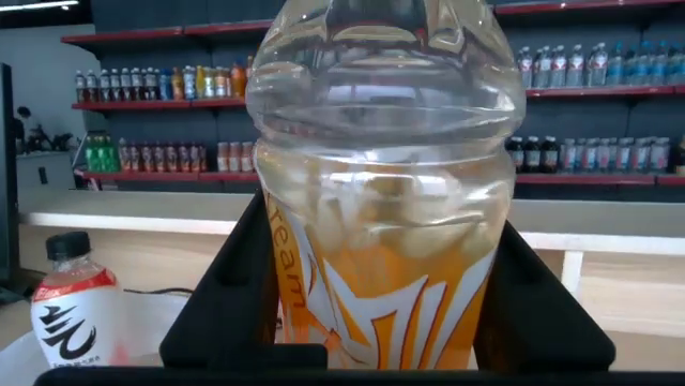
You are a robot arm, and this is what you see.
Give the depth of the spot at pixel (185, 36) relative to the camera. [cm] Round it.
164 centimeters

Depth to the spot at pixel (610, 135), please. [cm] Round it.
172 centimeters

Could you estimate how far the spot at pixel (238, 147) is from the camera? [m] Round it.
1.88 meters

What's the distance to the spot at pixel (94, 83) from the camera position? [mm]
1655 millimeters

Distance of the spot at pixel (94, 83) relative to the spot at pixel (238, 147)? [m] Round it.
0.71 meters

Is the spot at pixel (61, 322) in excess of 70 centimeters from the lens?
no

